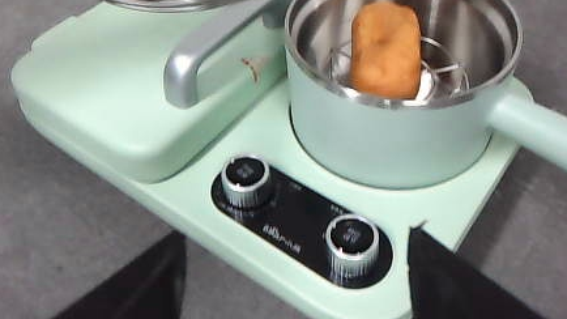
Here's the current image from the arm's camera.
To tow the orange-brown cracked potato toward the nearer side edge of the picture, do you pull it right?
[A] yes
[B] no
[A]
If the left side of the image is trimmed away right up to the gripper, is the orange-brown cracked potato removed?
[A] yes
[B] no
[B]
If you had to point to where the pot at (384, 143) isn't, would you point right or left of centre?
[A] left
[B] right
[A]
